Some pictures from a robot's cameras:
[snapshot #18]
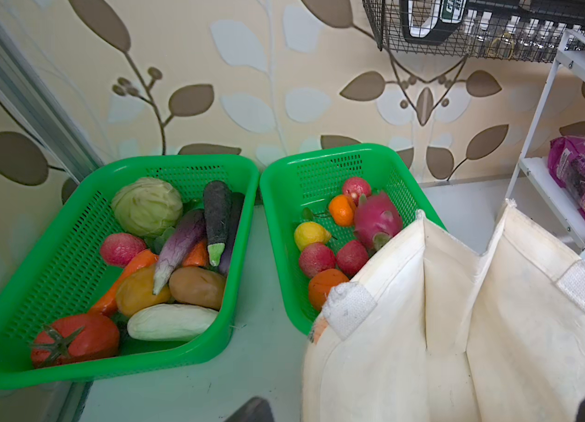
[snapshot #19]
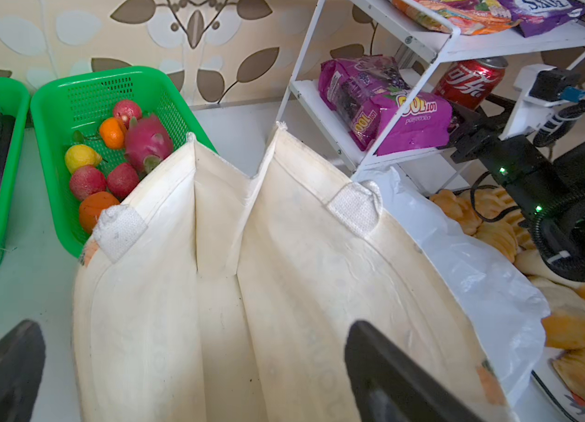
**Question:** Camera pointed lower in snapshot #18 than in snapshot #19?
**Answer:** no

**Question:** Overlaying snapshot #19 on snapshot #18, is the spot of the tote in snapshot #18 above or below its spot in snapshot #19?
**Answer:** below

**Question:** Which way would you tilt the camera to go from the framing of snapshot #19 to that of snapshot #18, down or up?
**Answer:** up

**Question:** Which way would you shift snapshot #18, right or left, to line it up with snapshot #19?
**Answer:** left

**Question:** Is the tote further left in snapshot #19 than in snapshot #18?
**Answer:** yes

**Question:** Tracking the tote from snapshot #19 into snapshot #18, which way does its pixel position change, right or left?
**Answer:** right

